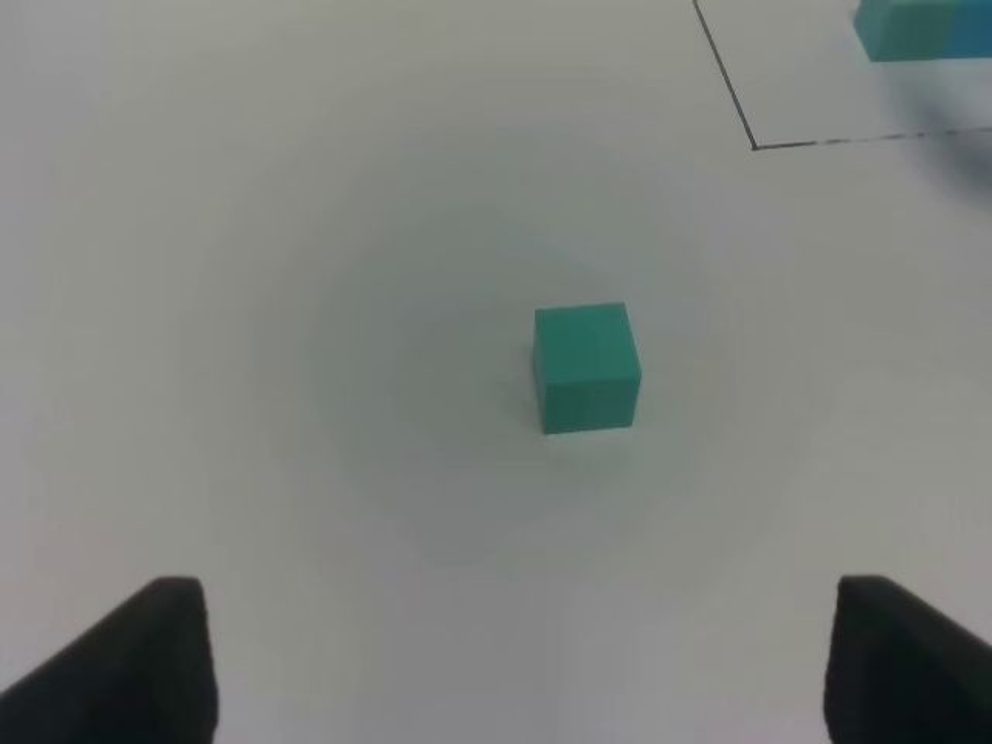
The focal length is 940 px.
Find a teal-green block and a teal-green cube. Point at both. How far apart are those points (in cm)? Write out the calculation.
Teal-green block: pixel (896, 30), depth: about 56.9 cm
Teal-green cube: pixel (586, 368), depth: about 39.4 cm
Difference in the image plane: about 28.5 cm
Depth difference = 56.9 - 39.4 = 17.5 cm
Total distance = sqrt(difference in the image plane^2 + depth difference^2) = sqrt(28.5^2 + 17.5^2) = 33.4 cm
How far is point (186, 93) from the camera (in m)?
0.562
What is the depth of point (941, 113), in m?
0.549
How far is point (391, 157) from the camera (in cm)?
53.0
